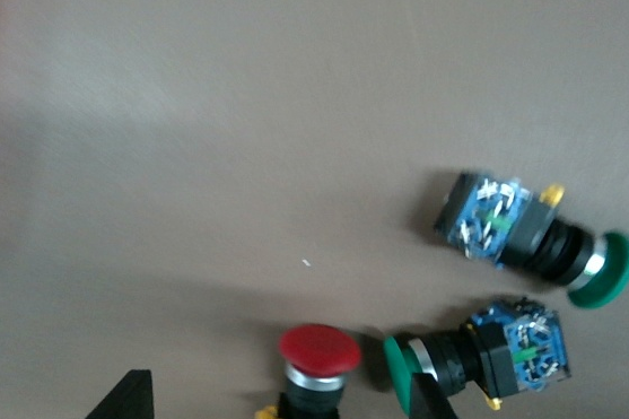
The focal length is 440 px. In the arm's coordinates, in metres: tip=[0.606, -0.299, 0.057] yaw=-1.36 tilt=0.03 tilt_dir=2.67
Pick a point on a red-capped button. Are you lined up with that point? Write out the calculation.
Red-capped button: pixel (314, 352)
Going straight down, the gripper lands at: (288, 360)
Error right in the picture ≈ 0.012 m
Error up in the picture ≈ 0.003 m
Picture right, in the arm's axes = (cos(yaw), sin(yaw)) = (cos(-1.36), sin(-1.36)) = (0.209, -0.978)
Picture up, in the arm's axes = (-sin(yaw), cos(yaw)) = (0.978, 0.209)
Move = error right * picture right + error up * picture up = 0.012 * (0.209, -0.978) + 0.003 * (0.978, 0.209) = (0.005, -0.011) m
New position = tip + move = (0.606, -0.299) + (0.005, -0.011) = (0.611, -0.310) m
Distance to move = sqrt(0.005^2 + (-0.011)^2) = 0.012 m
Lined up (within 0.02 m)? 0.012 < 0.02, so yes
